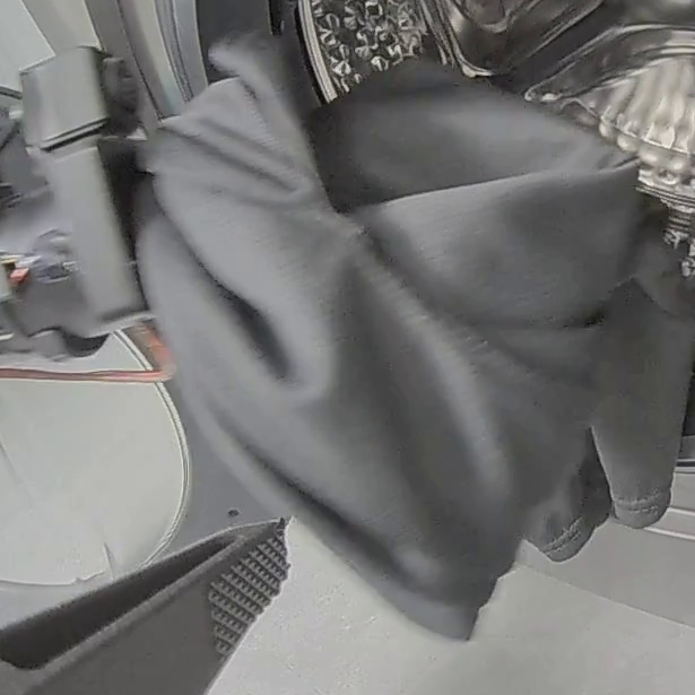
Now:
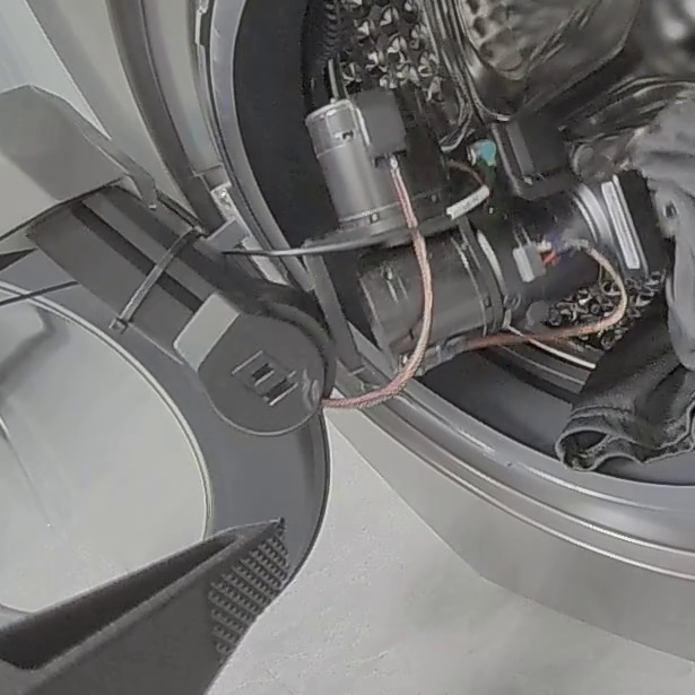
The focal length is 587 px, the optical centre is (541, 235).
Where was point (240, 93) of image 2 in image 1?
[205, 33]
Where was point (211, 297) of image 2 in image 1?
moved
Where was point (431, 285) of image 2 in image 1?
moved
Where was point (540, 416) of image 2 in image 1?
hidden
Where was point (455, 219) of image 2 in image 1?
moved
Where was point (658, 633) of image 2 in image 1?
[646, 594]
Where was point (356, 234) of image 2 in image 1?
moved
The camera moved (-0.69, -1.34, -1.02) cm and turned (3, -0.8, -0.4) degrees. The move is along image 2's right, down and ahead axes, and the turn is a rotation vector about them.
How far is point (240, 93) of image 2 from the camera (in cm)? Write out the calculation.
Same point in image 1: (205, 33)
Lens distortion: too large to triangulate
Estimated depth ≈ 24.3 cm
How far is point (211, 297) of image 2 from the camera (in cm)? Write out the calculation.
Same point in image 1: it moved, so can't triangulate
Estimated depth ≈ 21.2 cm
